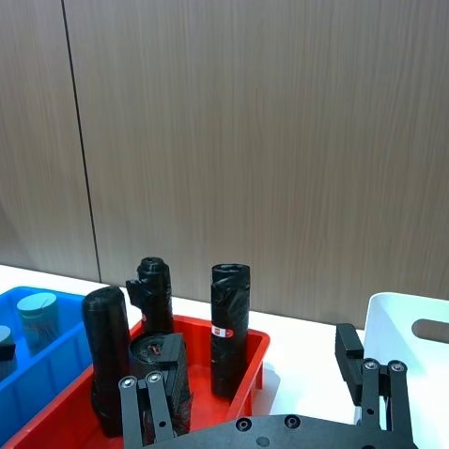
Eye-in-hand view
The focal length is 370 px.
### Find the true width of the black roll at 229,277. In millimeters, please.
40 millimeters

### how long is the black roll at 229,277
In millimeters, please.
165 millimeters

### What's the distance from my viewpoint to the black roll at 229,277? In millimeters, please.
420 millimeters

